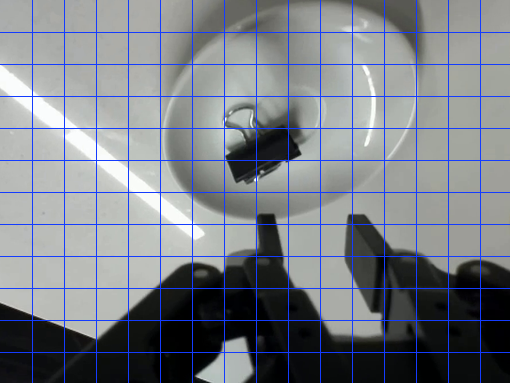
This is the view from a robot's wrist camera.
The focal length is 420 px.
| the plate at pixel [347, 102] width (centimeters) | 11.5 |
